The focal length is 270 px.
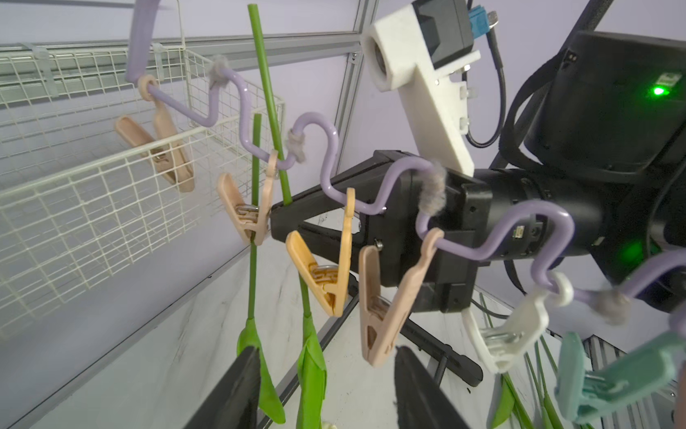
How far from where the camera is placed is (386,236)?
6.04 inches

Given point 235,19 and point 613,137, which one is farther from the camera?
point 235,19

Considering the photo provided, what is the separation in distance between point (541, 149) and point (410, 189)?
0.275 ft

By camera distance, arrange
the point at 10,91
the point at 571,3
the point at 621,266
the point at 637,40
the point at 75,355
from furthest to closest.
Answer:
the point at 571,3
the point at 75,355
the point at 10,91
the point at 621,266
the point at 637,40

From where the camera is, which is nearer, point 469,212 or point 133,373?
point 469,212

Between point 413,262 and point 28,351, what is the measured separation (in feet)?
1.554

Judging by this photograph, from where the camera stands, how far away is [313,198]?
0.506 feet

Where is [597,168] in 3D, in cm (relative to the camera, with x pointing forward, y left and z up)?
(14.8, -13.1, 2.2)

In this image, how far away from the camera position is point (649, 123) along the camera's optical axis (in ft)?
0.431

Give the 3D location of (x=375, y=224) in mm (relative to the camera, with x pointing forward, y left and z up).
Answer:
(155, -17, -5)

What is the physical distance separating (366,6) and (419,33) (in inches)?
21.56

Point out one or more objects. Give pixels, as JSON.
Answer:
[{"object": "wire basket", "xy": [71, 184]}]

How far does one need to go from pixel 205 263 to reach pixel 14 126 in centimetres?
35.2

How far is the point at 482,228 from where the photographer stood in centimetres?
12.9

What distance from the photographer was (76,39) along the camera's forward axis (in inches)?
8.93

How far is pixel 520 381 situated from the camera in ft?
1.773

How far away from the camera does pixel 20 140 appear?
226 millimetres

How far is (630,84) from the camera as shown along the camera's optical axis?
0.417 feet
